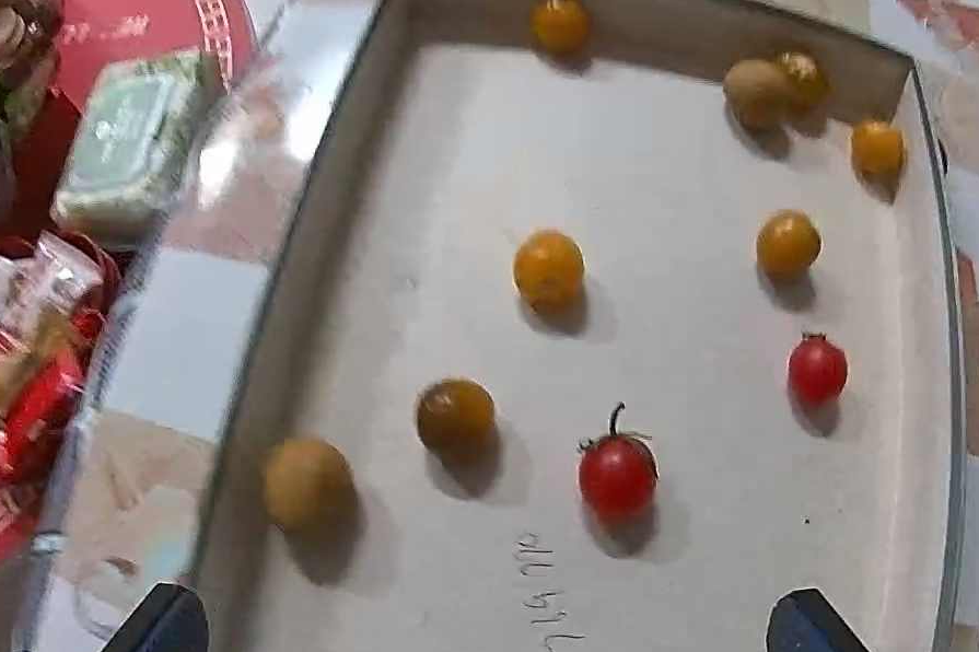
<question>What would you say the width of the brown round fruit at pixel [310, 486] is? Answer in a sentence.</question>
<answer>The span of the brown round fruit at pixel [310, 486] from edge to edge is 1.0 inches.</answer>
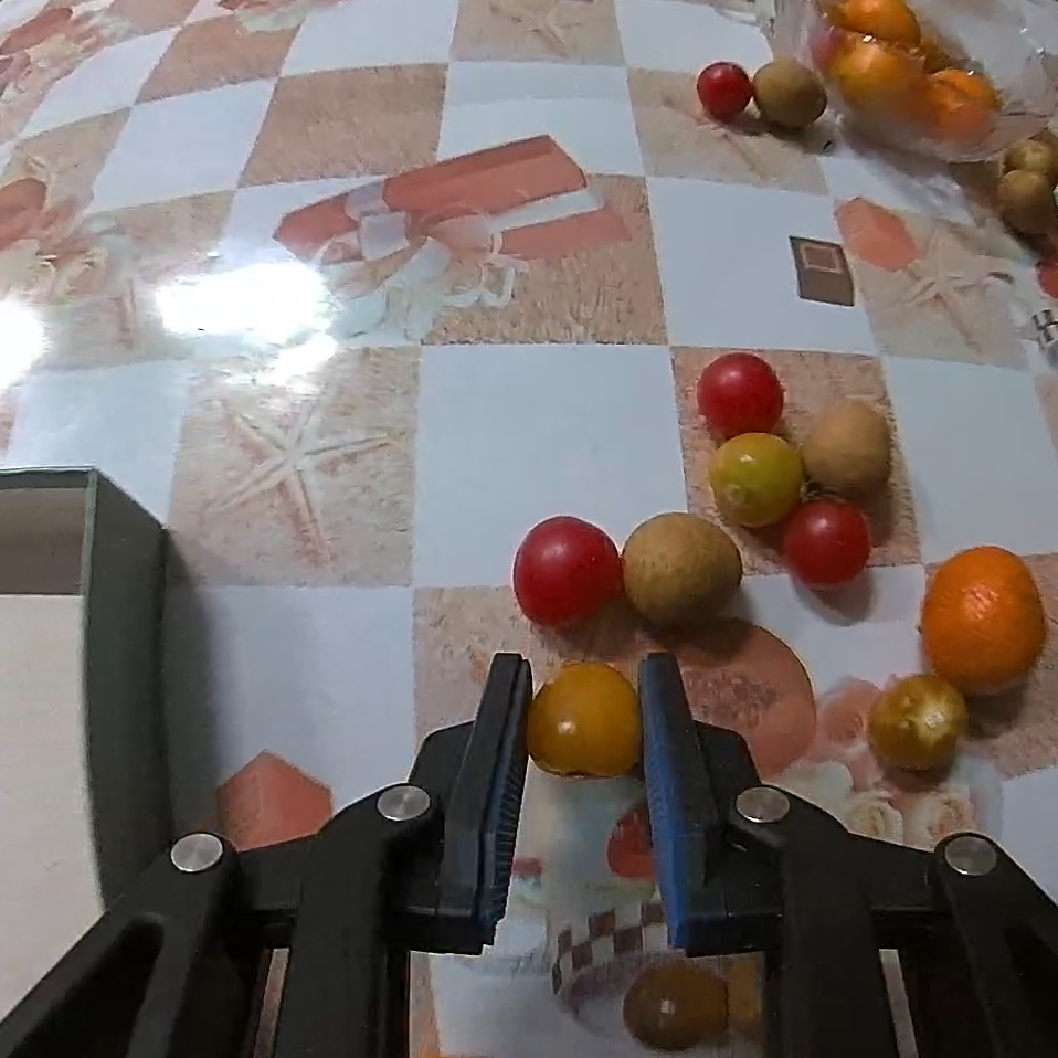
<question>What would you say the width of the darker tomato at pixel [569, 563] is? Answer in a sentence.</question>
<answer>The span of the darker tomato at pixel [569, 563] from edge to edge is 0.9 inches.</answer>
